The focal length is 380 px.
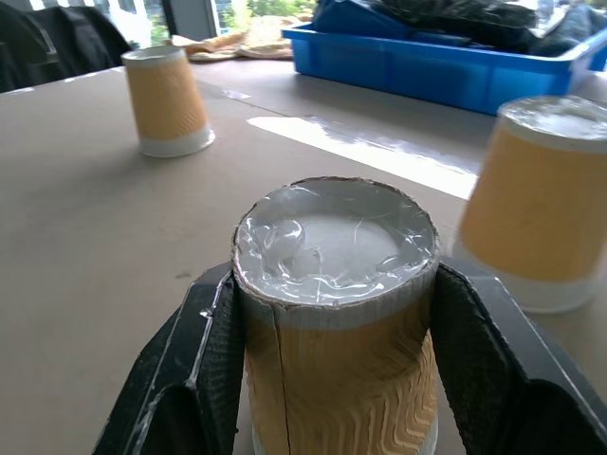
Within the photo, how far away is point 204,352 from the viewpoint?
64mm

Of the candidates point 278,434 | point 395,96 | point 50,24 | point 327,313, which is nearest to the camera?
point 327,313

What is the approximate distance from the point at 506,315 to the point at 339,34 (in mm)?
459

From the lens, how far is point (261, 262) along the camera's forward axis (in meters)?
0.090

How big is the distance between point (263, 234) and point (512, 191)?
12.0cm

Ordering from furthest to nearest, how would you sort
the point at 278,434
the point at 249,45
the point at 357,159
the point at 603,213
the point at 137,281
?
the point at 249,45 > the point at 357,159 > the point at 137,281 > the point at 603,213 > the point at 278,434

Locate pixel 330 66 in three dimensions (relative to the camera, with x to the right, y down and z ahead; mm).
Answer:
(43, -212, 493)

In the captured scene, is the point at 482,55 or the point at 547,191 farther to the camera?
the point at 482,55

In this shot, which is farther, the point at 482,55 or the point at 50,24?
the point at 50,24

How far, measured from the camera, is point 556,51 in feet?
1.197

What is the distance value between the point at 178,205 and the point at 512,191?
0.214 meters

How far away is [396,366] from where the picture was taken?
8.7 centimetres

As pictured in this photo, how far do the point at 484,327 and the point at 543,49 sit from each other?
0.415 m

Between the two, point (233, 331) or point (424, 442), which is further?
point (424, 442)

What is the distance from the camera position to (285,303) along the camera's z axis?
0.253 ft

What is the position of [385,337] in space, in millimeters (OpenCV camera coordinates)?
(19, 24, 81)

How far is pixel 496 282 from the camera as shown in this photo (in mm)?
76

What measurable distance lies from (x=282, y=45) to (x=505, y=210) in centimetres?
57.5

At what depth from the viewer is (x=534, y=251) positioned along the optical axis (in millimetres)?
163

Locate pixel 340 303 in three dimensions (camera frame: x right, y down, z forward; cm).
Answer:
(0.9, 1.5, 7.6)

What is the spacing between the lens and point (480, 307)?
70mm

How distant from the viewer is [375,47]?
1.371ft

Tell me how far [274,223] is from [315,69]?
470mm
